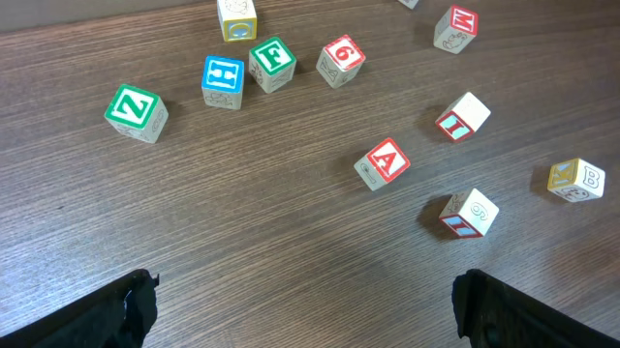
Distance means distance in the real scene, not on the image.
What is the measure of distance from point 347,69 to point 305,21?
8.1 cm

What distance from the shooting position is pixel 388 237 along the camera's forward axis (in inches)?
10.64

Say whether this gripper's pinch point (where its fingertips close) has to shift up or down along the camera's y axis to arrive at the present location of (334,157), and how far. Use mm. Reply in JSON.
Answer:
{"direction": "up", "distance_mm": 49}

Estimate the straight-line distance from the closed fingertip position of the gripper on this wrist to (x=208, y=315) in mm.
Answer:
167

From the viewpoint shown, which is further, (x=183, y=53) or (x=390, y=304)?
(x=183, y=53)

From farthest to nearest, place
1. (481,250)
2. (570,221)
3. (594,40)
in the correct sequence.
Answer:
(594,40), (570,221), (481,250)

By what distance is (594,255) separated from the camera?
30.8 centimetres

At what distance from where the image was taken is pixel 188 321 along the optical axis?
0.736 ft

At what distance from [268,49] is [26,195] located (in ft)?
0.689

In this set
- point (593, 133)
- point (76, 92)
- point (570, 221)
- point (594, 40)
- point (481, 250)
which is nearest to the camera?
point (76, 92)

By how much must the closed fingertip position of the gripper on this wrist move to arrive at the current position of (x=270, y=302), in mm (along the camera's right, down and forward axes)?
(-30, 63, 143)

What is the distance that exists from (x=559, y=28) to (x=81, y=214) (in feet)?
1.782

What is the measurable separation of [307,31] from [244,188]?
169 mm

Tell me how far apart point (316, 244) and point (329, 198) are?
0.040m

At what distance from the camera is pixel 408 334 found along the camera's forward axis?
252mm

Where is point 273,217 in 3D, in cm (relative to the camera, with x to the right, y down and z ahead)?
(-3.1, 3.5, 25.6)

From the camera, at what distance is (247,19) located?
10.54 inches

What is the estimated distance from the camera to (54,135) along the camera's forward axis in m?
0.238

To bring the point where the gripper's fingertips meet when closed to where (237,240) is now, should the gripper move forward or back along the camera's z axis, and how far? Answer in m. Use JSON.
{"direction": "forward", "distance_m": 0.150}

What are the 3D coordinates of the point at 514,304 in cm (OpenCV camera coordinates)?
(4.7, 3.0, 7.2)

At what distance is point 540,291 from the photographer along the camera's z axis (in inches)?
11.25

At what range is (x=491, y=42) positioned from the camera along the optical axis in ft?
1.167

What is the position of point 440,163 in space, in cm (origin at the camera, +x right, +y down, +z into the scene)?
(12.3, -1.0, 30.0)

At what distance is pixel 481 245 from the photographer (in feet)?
0.939

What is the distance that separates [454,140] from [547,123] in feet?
0.407

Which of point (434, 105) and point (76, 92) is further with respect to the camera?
point (434, 105)

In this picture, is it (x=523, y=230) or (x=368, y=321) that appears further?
(x=523, y=230)
